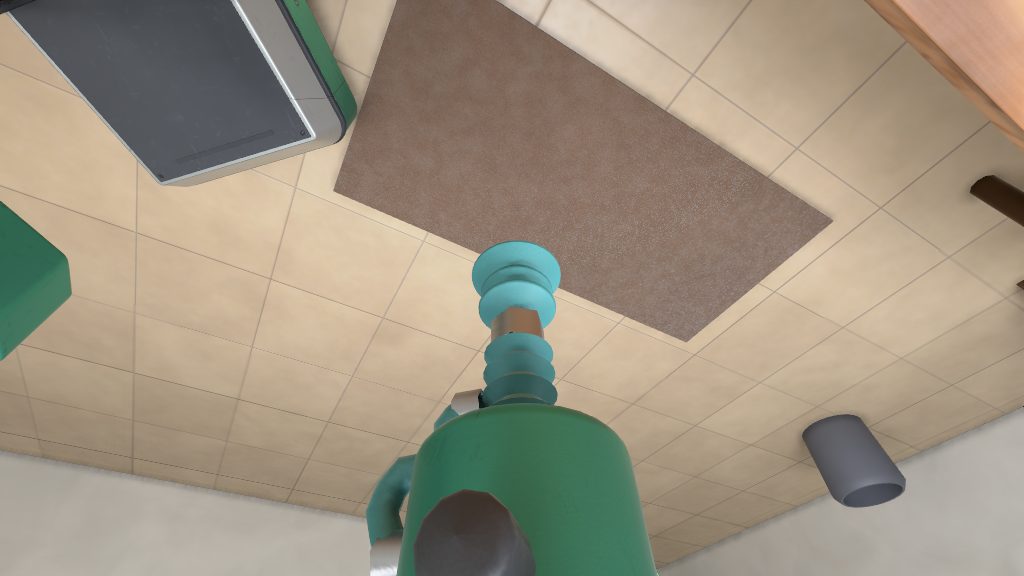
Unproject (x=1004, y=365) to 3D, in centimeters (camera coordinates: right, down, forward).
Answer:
(214.1, 33.7, 193.0)

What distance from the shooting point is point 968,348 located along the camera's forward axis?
1.849 m

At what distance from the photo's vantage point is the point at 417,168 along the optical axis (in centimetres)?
125.4

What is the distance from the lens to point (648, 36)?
1057 millimetres

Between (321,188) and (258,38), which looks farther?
(321,188)

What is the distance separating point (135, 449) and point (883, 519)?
157.35 inches

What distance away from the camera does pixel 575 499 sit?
6.0 cm

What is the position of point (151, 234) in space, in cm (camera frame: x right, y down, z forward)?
(-113.5, -16.8, 139.8)

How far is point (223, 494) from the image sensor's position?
2.560 metres

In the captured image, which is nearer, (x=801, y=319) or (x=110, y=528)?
(x=801, y=319)

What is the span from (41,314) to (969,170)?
2032 millimetres

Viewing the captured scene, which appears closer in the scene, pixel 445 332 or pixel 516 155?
pixel 516 155

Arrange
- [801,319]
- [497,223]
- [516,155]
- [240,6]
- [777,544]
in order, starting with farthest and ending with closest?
1. [777,544]
2. [801,319]
3. [497,223]
4. [516,155]
5. [240,6]

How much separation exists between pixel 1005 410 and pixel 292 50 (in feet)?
10.824

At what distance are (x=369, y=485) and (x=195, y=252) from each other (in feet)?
5.540

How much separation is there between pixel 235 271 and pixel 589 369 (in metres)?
1.384

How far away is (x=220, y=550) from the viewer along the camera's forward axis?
238.7 cm

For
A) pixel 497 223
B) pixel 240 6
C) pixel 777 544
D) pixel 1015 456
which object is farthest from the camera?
pixel 777 544

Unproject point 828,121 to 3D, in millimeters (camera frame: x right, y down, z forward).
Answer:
(857, -451, 1202)

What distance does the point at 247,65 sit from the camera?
0.852 metres

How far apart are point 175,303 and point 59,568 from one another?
159.8 centimetres

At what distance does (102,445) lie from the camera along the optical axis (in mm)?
2217

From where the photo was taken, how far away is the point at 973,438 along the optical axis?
7.413 feet
